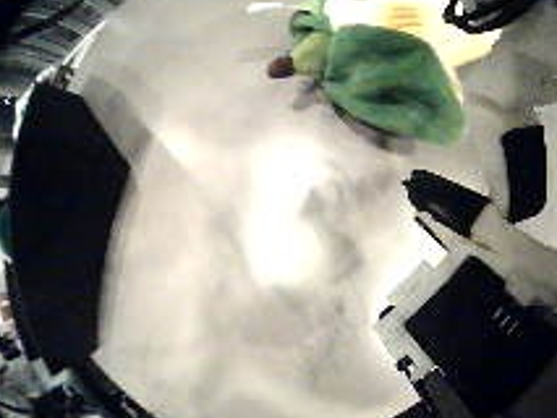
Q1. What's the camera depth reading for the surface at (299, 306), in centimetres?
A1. 14.1 cm.

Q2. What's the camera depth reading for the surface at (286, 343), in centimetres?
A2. 14.3 cm.

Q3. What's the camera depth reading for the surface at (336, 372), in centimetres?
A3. 13.0 cm.

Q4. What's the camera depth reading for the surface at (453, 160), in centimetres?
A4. 11.1 cm.

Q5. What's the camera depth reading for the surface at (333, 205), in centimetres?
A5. 13.6 cm.

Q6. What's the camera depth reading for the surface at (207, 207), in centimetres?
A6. 16.6 cm.

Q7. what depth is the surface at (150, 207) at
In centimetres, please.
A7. 18.8 cm.

